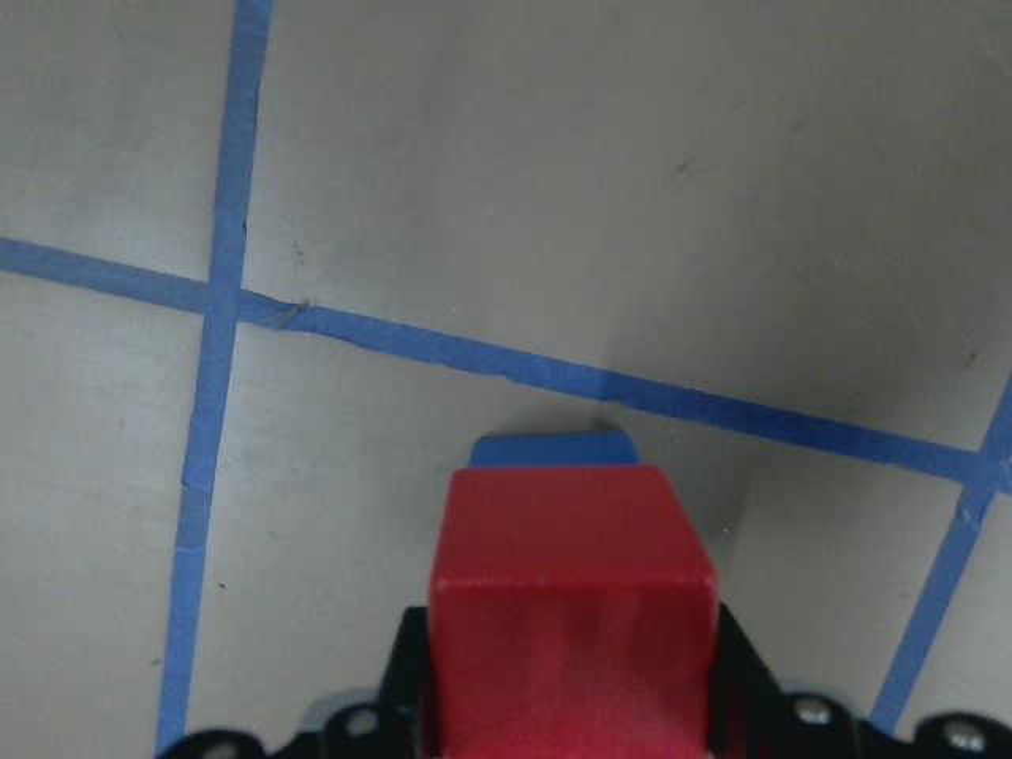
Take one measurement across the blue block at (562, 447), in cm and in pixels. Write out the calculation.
True size: about 4.7 cm
Opposite edges: (471, 450), (632, 446)
Apparent size = sqrt((632 - 471)^2 + (450 - 446)^2) = 161 px
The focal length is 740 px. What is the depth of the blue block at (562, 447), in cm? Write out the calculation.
Depth = focal length * true size / apparent size = 740 * 4.7 / 161 = 21.6 cm
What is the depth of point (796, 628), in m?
0.238
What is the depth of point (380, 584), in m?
0.241
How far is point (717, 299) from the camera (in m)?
0.212
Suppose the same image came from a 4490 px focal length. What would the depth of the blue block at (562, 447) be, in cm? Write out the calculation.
Depth = focal length * true size / apparent size = 4490 * 4.7 / 161 = 131.1 cm
